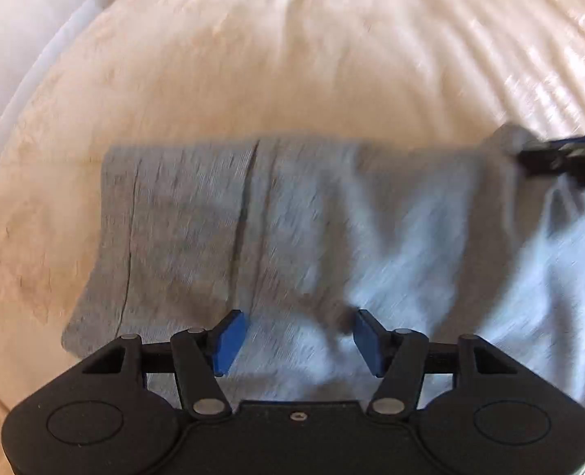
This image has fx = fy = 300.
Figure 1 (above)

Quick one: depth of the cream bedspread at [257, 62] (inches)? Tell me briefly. Estimated at 8.0 inches.
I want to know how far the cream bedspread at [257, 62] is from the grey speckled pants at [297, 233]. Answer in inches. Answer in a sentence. It's about 5.8 inches.
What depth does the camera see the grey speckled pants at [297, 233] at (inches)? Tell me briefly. Estimated at 5.7 inches.
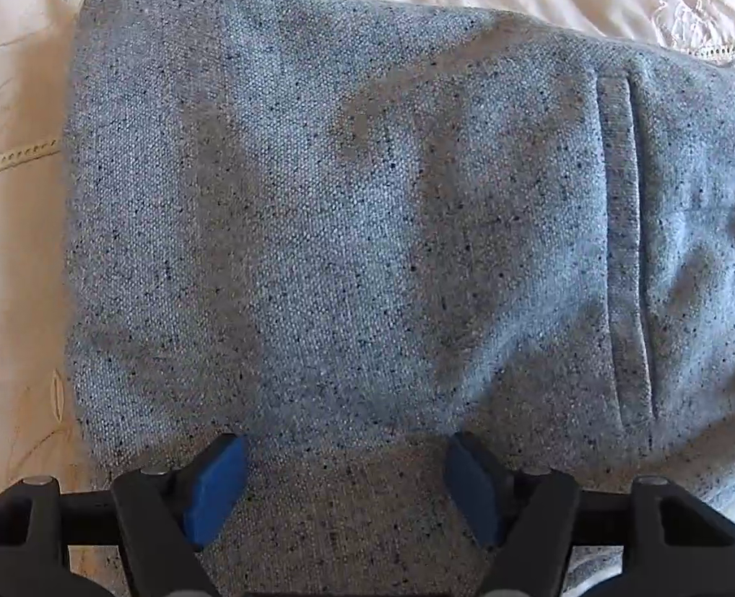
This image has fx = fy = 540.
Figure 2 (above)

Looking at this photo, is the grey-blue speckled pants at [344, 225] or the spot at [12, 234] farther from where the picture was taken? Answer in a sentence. The spot at [12, 234] is further.
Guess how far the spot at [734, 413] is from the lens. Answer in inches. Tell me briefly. About 5.7 inches.
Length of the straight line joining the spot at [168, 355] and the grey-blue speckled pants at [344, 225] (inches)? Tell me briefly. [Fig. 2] 2.3 inches or so.
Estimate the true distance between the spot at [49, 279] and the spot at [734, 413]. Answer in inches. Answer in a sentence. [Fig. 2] The distance is about 9.6 inches.
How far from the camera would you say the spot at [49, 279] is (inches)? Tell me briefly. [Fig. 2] Estimated at 6.8 inches.
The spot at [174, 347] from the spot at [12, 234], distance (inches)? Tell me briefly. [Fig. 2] Straight line: 4.0 inches.
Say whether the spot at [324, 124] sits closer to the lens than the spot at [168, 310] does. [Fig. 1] no
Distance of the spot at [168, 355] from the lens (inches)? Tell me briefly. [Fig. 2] Somewhere near 5.4 inches.
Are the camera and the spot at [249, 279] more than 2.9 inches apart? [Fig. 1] yes
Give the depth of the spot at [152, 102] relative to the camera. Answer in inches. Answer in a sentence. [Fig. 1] I'd say 8.1 inches.
